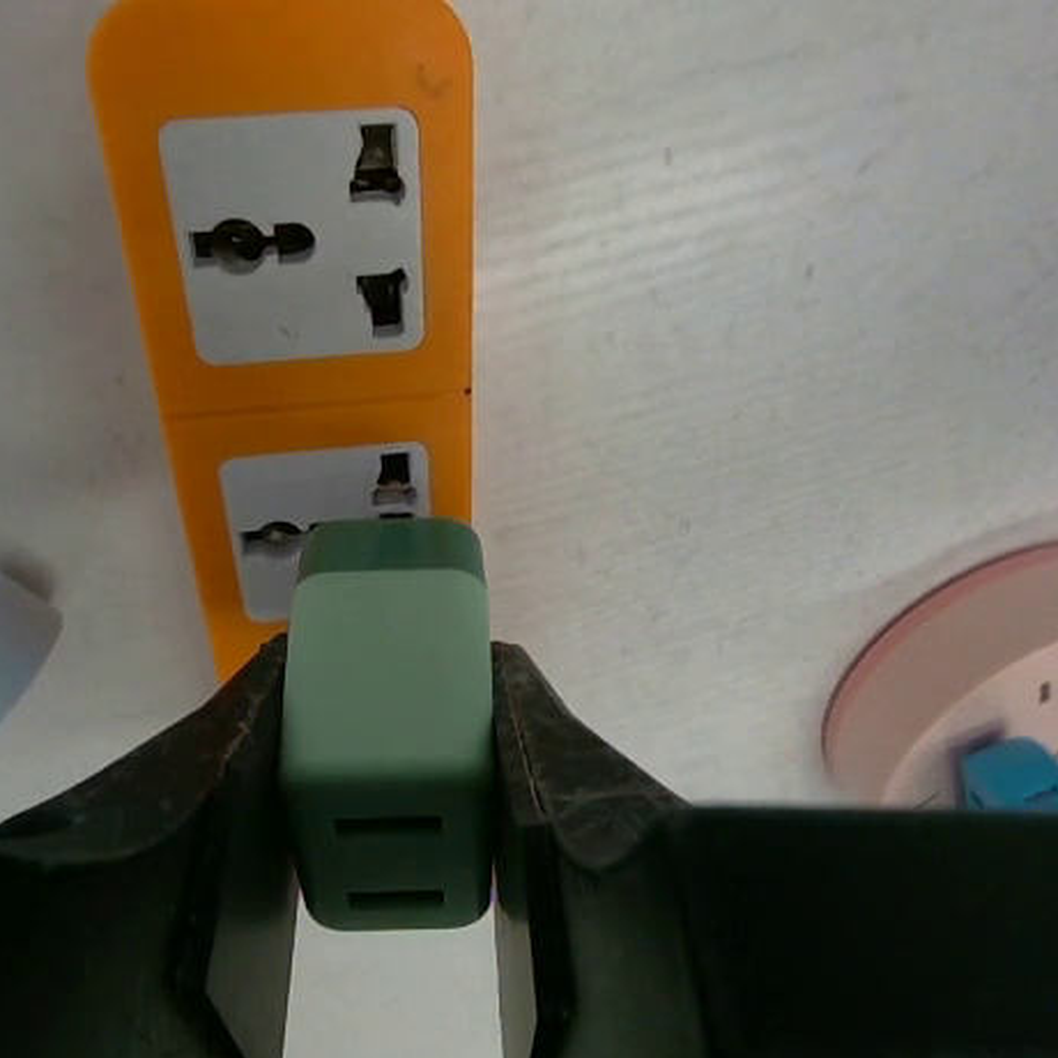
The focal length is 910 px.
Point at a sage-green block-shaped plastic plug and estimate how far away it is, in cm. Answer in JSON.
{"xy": [387, 633], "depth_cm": 11.7}
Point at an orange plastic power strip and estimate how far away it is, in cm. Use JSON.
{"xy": [281, 139], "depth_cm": 11.6}
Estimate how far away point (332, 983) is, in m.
0.082
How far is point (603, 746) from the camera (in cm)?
9.7
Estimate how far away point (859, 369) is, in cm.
18.5
